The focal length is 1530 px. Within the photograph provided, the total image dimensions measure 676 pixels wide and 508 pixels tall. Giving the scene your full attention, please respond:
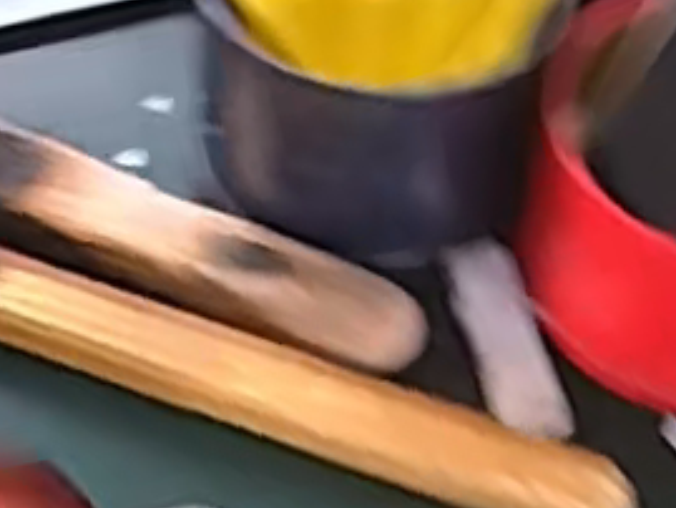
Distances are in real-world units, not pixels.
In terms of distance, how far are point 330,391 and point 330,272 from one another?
35mm

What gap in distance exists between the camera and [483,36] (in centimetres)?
40.8

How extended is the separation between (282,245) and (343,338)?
33 millimetres

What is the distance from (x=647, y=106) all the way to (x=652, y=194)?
25mm

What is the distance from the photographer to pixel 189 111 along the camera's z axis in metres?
0.471

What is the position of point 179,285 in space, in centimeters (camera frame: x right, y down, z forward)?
(-4.2, 0.8, 41.0)

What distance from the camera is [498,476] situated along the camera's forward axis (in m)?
0.381

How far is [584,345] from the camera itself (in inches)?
16.16

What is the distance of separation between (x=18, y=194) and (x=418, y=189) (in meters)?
0.109

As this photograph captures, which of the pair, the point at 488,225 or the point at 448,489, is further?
the point at 488,225

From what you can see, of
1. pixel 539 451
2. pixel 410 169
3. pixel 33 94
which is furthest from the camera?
pixel 33 94

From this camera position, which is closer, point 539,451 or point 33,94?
point 539,451

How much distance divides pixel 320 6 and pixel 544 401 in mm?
123

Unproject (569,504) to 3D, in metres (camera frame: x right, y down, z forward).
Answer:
(0.058, 0.063, 0.381)

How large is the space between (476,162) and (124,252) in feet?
0.321

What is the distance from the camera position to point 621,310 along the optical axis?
1.281 ft

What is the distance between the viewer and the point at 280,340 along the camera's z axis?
1.327ft

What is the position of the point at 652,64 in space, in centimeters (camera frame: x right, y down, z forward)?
(8.6, -5.2, 41.2)

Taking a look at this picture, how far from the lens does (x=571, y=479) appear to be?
0.380 meters

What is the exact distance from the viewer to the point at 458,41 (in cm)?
41.0

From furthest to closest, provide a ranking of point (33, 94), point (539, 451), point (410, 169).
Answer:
point (33, 94) → point (410, 169) → point (539, 451)

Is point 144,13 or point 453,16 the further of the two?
point 144,13

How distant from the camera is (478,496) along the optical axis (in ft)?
1.258
